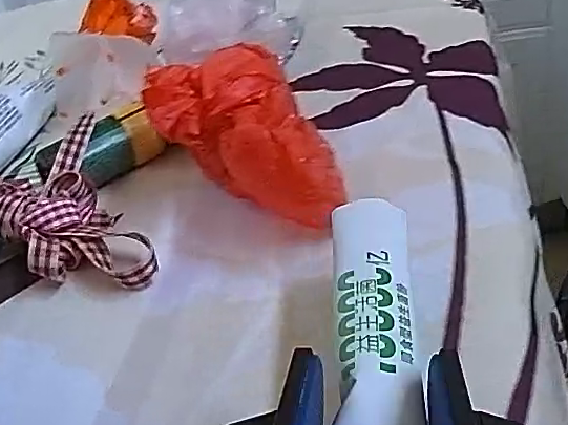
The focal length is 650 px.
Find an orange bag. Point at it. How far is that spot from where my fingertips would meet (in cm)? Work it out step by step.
Where the fingertips would meet: at (383, 388), depth ≈ 12.9 cm
Orange bag: at (231, 108), depth ≈ 20.0 cm
Forward = object depth − fingertip depth = 20.0 − 12.9 = 7.1 cm
Right of the fingertips ≈ -4.8 cm
Down from the fingertips ≈ -6.9 cm
Total distance = √(forward² + right² + down²) = √(7.1² + (-4.8)² + (-6.9)²) = 11.0 cm
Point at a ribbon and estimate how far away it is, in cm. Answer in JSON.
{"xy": [62, 227], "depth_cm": 19.5}
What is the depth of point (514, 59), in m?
0.888
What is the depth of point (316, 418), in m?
0.109
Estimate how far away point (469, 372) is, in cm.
15.3
